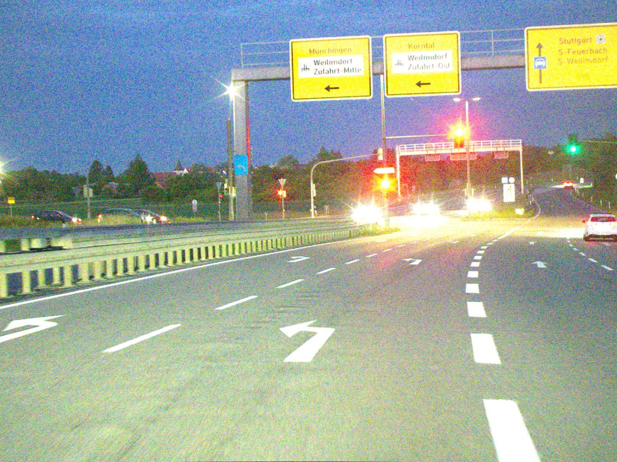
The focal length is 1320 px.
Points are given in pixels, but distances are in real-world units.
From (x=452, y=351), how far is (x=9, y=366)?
5.06 metres

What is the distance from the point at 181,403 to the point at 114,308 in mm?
9910

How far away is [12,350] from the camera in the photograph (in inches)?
564

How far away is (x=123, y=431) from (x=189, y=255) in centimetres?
2684

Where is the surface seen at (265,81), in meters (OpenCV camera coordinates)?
(-1.62, -5.56, 49.34)

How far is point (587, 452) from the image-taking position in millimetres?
8750

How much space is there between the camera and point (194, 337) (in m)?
16.2

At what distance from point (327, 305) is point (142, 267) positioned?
991 centimetres

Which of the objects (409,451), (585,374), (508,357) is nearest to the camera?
(409,451)

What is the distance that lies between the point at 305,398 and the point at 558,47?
3845 centimetres

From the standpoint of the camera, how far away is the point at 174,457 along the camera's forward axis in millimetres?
8215

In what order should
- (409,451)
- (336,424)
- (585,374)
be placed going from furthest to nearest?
(585,374) > (336,424) > (409,451)

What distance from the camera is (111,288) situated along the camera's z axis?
2644 centimetres

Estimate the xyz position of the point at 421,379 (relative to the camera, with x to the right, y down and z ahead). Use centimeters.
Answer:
(105, 138, 1240)

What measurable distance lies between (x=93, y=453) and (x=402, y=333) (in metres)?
9.32

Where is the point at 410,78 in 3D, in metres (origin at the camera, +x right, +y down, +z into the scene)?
(3.70, -5.54, 48.28)

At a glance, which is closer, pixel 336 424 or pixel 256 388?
pixel 336 424

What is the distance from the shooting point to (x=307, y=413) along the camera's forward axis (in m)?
10.1

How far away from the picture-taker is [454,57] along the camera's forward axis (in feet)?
158

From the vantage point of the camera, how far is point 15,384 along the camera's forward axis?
11.6 m

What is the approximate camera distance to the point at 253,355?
14.3 m

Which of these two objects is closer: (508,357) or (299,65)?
(508,357)

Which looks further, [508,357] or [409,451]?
[508,357]
